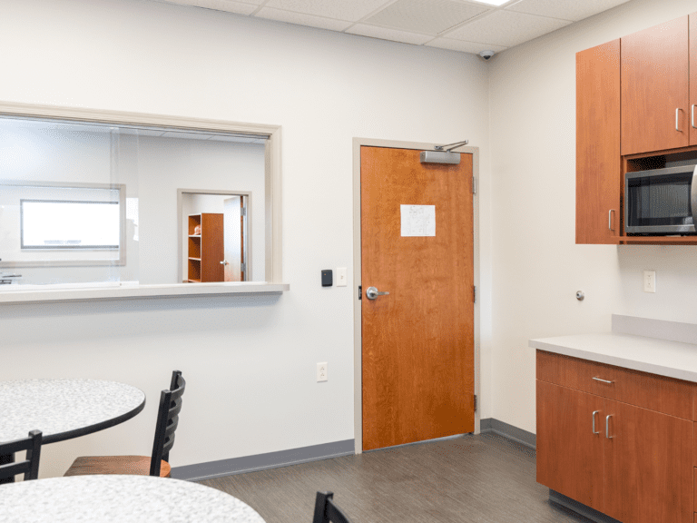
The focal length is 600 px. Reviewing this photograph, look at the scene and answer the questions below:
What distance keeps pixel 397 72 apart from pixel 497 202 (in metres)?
1.13

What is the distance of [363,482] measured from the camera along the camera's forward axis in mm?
3349

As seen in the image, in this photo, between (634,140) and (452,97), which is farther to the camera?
(452,97)

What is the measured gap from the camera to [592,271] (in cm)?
348

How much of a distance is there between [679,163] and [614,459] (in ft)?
4.77

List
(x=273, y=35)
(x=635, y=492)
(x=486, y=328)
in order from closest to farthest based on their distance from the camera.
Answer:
1. (x=635, y=492)
2. (x=273, y=35)
3. (x=486, y=328)

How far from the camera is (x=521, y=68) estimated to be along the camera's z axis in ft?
13.0

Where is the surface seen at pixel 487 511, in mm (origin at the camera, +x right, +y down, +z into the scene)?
(691, 1239, 2972)

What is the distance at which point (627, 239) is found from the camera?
112 inches

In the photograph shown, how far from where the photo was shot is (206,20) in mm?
3348

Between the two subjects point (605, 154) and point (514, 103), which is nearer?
point (605, 154)

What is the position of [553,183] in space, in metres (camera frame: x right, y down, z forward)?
(1.27, -0.48, 3.73)

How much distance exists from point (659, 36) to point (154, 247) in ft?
15.1

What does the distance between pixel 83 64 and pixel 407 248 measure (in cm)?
216

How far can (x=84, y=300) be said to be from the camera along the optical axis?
10.1 feet

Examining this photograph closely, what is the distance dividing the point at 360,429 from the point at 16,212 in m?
2.33

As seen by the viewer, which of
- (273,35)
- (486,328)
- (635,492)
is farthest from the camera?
(486,328)

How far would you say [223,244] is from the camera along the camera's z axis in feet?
21.3

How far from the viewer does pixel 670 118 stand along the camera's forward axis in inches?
104

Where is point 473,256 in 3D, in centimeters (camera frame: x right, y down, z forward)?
(87, -3, 419)

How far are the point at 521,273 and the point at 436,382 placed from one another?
926 millimetres

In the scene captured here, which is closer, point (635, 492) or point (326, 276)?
point (635, 492)

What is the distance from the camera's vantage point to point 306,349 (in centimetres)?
367
